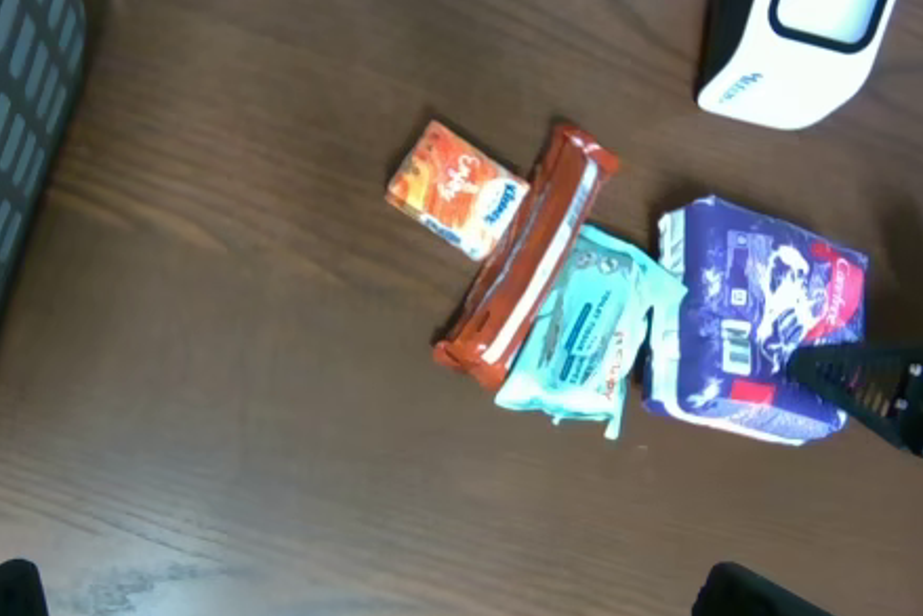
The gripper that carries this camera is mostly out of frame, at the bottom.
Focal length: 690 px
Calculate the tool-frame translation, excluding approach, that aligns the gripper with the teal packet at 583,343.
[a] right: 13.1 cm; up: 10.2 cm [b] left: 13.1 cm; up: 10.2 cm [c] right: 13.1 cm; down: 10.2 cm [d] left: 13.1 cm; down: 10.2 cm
[c] right: 13.1 cm; down: 10.2 cm
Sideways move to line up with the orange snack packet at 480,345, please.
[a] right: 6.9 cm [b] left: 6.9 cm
[a] right: 6.9 cm
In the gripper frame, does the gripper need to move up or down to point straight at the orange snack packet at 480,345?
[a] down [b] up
[a] down
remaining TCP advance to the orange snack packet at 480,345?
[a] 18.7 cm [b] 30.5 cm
[b] 30.5 cm
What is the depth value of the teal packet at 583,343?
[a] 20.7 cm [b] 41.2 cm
[b] 41.2 cm
